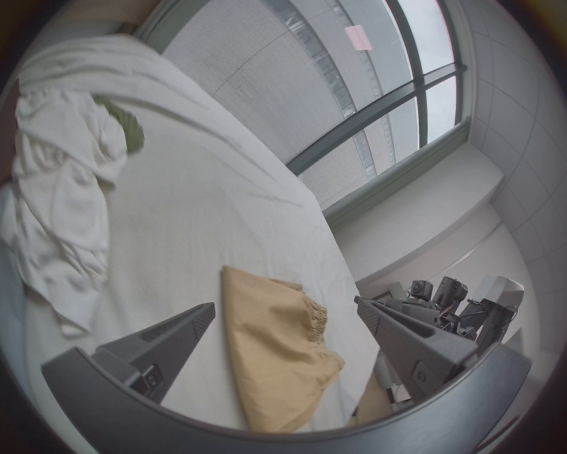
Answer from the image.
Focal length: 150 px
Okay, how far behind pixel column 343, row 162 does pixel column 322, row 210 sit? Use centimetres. About 47.6cm.
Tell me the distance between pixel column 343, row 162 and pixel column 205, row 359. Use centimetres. About 162.6cm.
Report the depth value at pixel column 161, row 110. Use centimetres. About 26.7cm.
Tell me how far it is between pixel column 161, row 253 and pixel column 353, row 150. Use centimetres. About 158.9cm.
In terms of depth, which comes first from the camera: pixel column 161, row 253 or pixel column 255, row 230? Pixel column 161, row 253.
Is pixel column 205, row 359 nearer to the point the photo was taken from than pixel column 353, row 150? Yes.
